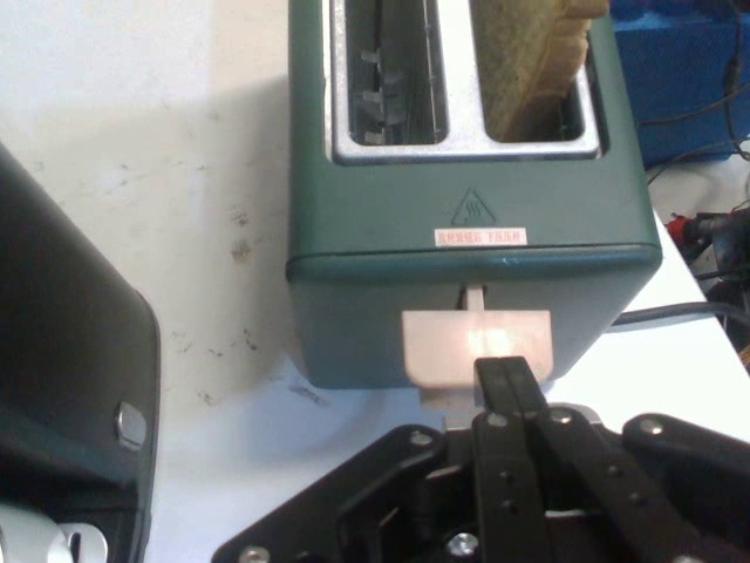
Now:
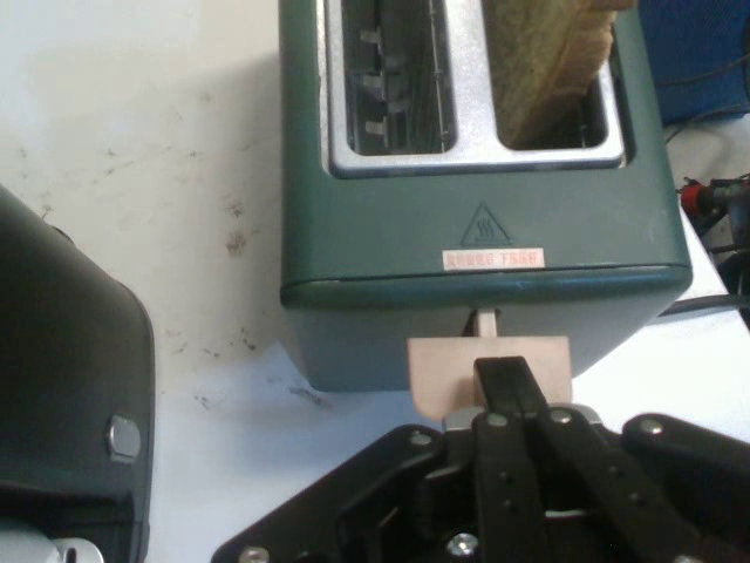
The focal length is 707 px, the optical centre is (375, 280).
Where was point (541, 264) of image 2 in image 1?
[524, 242]
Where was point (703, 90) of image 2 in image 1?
[688, 131]
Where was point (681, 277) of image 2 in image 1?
[651, 256]
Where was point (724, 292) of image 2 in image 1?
[703, 300]
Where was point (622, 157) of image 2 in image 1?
[598, 150]
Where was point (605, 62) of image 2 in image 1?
[581, 66]
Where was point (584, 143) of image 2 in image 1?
[563, 138]
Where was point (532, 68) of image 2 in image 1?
[517, 76]
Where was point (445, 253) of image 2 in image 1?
[437, 231]
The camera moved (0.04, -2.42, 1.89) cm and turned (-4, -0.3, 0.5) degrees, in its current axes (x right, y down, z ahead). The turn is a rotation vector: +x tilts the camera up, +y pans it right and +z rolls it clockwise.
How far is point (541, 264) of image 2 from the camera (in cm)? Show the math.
Same point in image 1: (524, 242)
Lens distortion: small
With the camera's turn undone = (524, 242) rotated by (4, 0.3, -0.5) degrees = (528, 191)
Disparity in y = 191 - 264 = -73 px
Pixels from centre = 191 - 280 = -89 px
Depth = (focal length · move down - pixels from centre · move ahead) / disparity = (707 · (-2.42) - (-89) · 1.89) / (-73) = (-1710.94 - (-168.21)) / (-73) = -1542.73 / (-73) = 21.1 cm
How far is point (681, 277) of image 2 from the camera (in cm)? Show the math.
Same point in image 1: (651, 256)
Lens distortion: small
With the camera's turn undone = (651, 256) rotated by (4, 0.3, -0.5) degrees = (656, 204)
Disparity in y = 204 - 277 = -73 px
Pixels from centre = 204 - 280 = -76 px
Depth = (focal length · move down - pixels from centre · move ahead) / disparity = (707 · (-2.42) - (-76) · 1.89) / (-73) = (-1710.94 - (-143.64)) / (-73) = -1567.3 / (-73) = 21.5 cm
